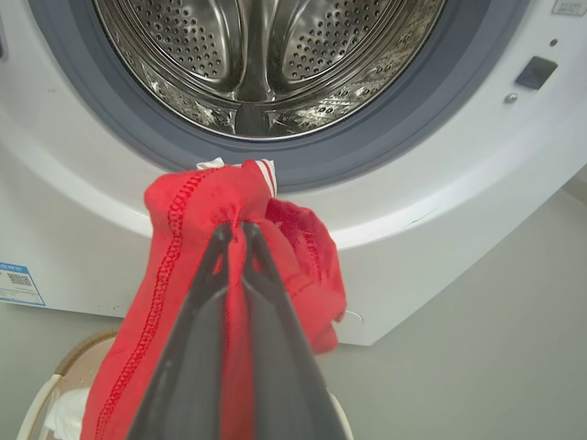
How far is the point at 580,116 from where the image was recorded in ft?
0.907

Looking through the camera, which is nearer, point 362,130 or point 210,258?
point 210,258

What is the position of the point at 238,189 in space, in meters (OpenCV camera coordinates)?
(-0.019, -0.011, 0.110)

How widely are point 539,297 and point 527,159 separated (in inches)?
27.93

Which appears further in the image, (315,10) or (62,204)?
(315,10)

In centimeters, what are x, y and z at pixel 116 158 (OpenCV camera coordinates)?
(-16.8, -5.9, 28.4)

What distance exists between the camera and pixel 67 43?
0.691 feet

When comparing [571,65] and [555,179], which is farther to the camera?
[555,179]

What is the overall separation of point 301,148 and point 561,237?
3.579 ft

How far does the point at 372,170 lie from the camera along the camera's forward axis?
0.324m

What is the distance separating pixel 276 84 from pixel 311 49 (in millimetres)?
90

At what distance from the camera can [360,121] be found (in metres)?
0.340

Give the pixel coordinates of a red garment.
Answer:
(194, 248)

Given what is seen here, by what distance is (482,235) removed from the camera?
14.74 inches

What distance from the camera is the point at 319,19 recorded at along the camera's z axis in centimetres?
56.4

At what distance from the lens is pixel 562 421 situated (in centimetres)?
62.9

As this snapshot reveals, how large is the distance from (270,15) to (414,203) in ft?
1.380

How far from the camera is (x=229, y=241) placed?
8.9 cm

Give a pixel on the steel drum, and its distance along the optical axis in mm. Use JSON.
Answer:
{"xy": [258, 54], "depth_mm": 591}

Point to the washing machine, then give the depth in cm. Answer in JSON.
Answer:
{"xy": [23, 183], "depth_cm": 26.8}
